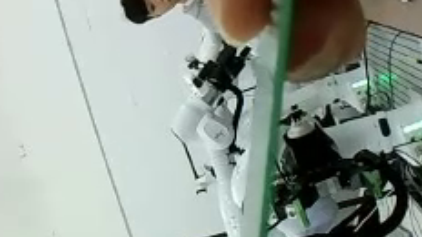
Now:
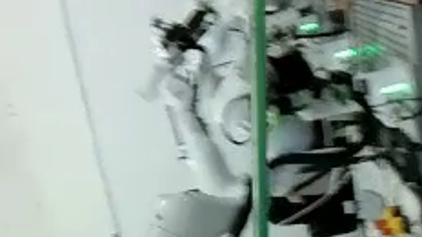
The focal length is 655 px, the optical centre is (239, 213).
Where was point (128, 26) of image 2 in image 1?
[134, 58]
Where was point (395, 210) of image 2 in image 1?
out of view
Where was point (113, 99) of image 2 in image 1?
[125, 133]
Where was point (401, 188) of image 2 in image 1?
out of view
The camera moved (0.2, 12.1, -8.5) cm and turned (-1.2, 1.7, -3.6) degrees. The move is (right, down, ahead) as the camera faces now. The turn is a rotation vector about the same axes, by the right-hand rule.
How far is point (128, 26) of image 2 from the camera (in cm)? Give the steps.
In image 1: (134, 58)
Lens distortion: too large to triangulate
Estimated depth ≈ 500.7 cm
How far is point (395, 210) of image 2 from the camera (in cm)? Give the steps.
In image 1: out of view, so can't triangulate
Estimated depth ≈ 231.0 cm
